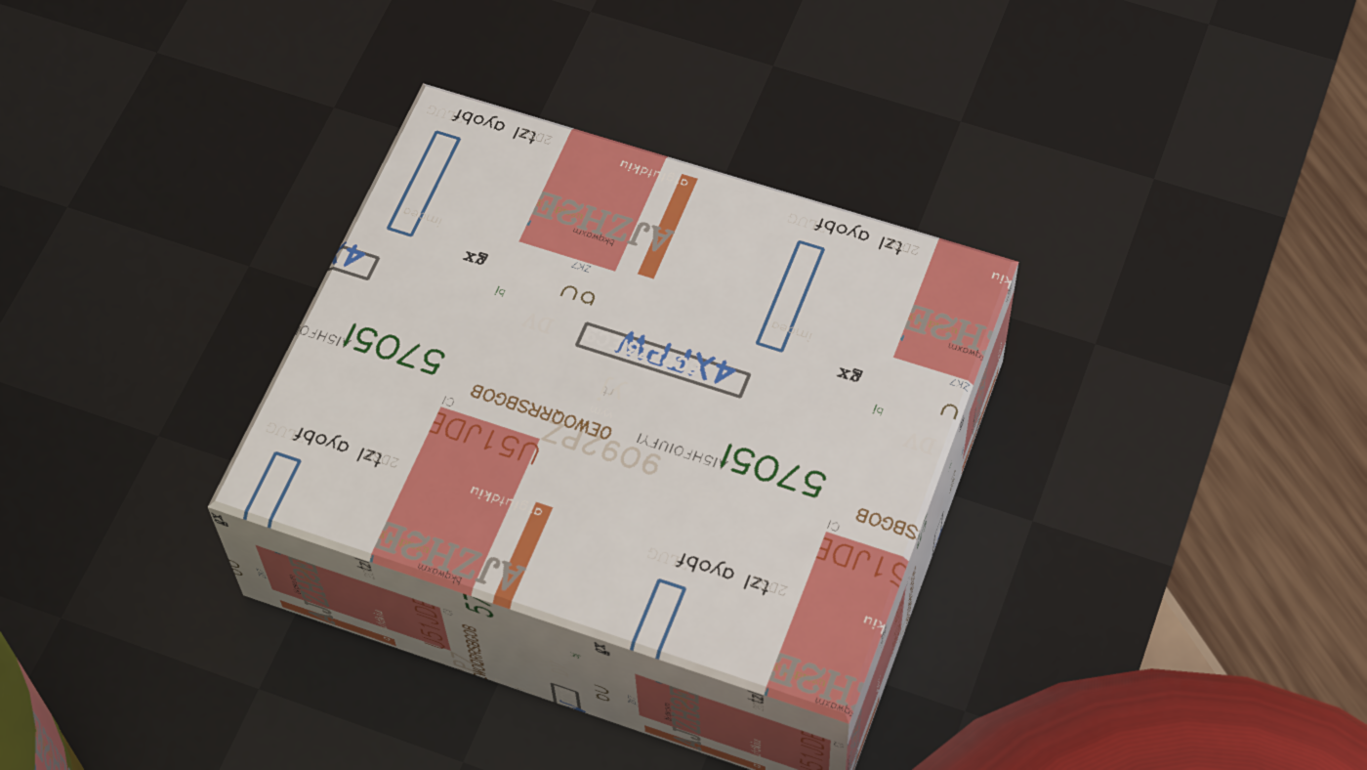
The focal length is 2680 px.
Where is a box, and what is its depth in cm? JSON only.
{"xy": [621, 434], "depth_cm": 33.7}
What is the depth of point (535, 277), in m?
0.35
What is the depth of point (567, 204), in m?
0.35
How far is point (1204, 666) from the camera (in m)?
0.35
